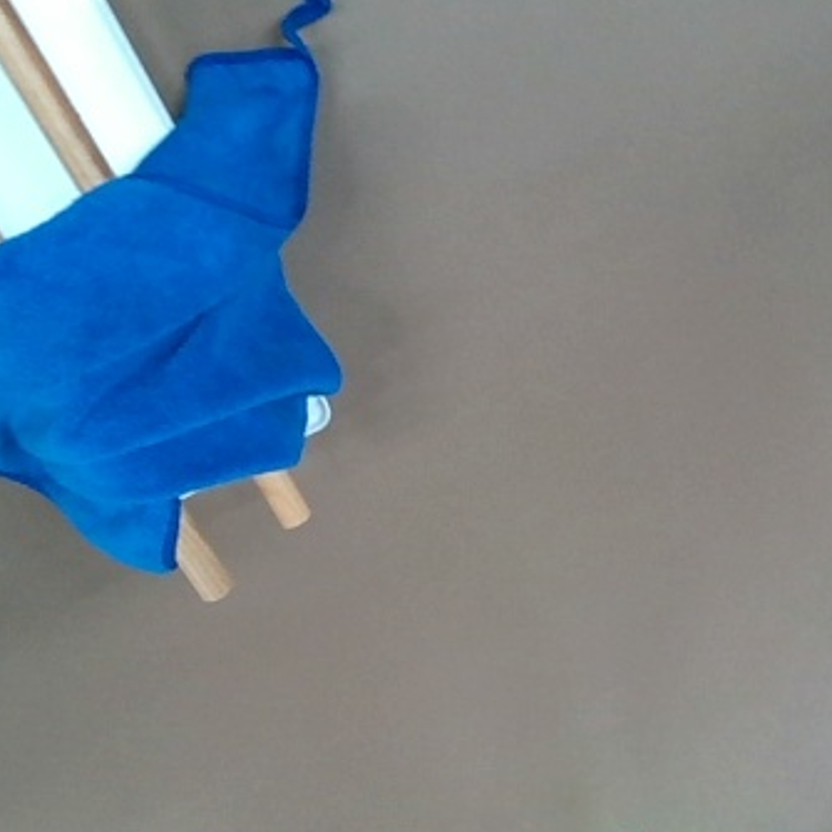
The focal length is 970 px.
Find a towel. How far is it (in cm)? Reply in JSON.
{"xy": [125, 363], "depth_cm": 35.7}
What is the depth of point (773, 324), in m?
0.572
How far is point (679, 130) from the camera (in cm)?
50.9
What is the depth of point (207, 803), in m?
0.602
